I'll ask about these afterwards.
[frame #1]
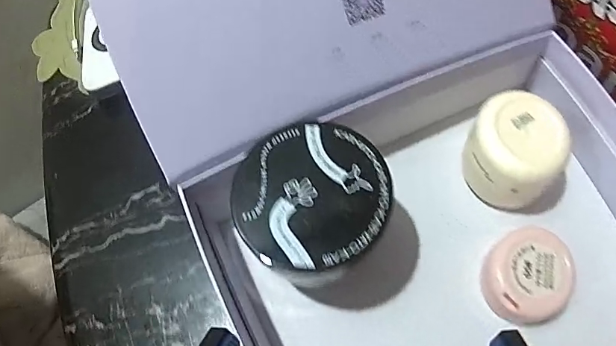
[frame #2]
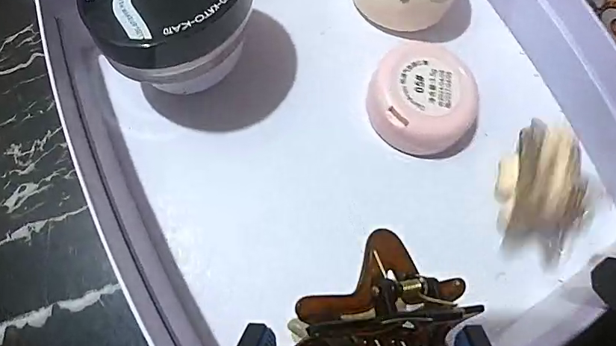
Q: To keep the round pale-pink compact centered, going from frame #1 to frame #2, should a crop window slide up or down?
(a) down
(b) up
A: (b)
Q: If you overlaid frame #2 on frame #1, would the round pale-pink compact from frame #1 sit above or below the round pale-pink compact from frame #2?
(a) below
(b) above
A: (a)
